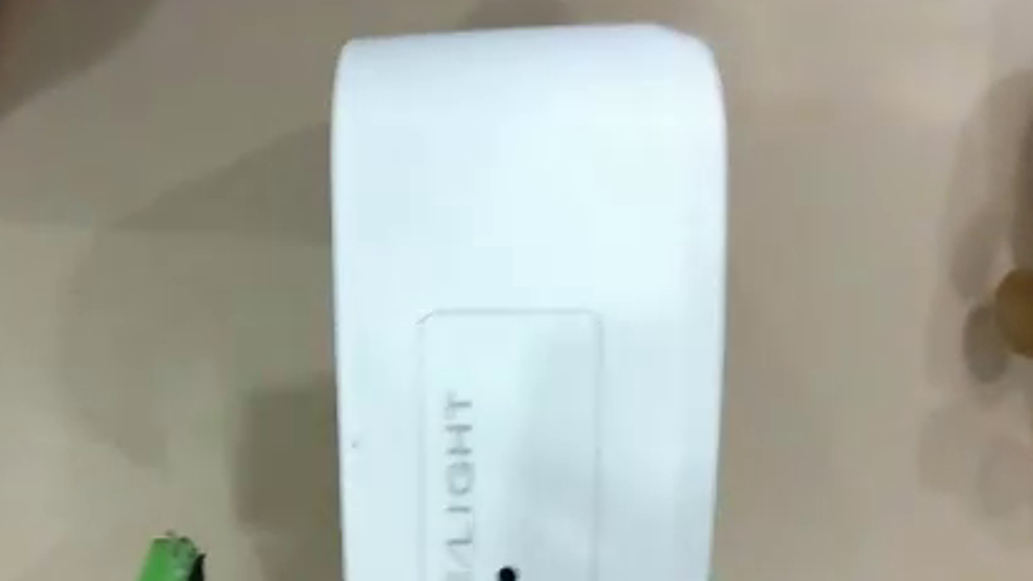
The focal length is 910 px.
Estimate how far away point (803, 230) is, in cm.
17.3
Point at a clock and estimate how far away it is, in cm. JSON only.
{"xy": [529, 303], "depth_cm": 10.5}
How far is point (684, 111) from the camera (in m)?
0.102
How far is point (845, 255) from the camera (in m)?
0.173
